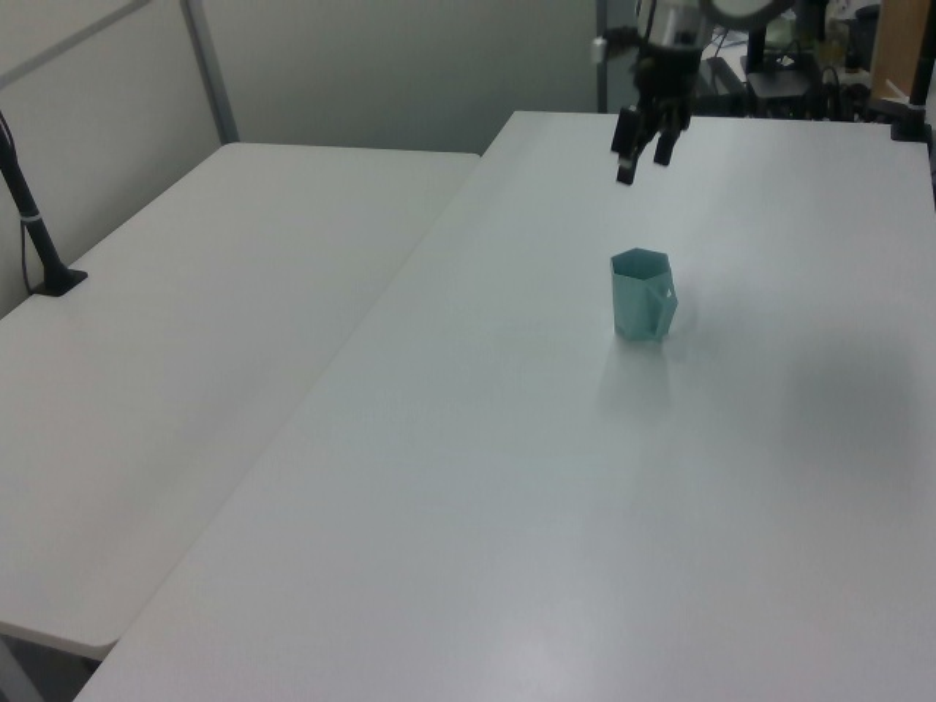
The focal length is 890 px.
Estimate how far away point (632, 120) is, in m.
1.07
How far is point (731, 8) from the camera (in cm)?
90.0
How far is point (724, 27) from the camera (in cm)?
93.4
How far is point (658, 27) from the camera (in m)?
1.03
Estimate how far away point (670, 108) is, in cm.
111.7
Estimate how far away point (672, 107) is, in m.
1.12
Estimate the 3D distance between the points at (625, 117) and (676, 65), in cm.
8.3
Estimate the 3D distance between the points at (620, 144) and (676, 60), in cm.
11.4
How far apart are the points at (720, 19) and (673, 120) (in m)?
0.22
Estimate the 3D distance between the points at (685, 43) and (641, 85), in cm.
7.8
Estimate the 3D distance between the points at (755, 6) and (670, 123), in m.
0.27
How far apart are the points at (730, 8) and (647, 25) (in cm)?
15.6
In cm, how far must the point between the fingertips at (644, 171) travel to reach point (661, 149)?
4.7
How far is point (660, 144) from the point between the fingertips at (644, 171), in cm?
5.0
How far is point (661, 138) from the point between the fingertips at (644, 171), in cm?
5.5
